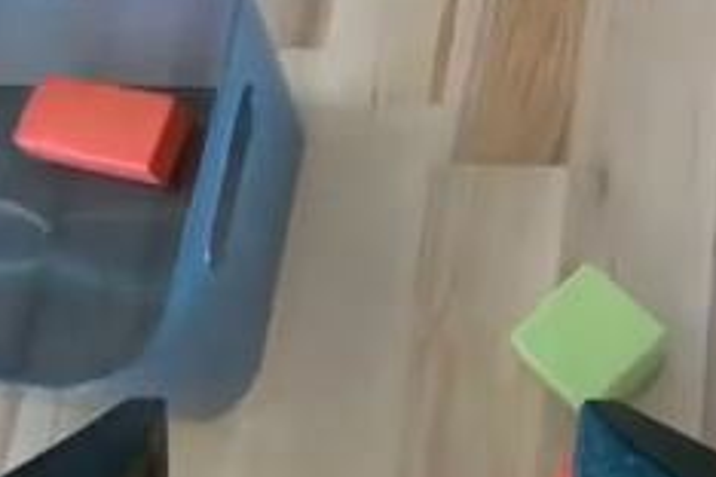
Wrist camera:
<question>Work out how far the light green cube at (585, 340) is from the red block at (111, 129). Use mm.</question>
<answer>186</answer>
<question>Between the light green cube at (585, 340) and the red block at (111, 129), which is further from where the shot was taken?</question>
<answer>red block</answer>
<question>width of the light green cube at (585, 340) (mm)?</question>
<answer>35</answer>
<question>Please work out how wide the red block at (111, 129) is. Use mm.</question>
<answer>32</answer>
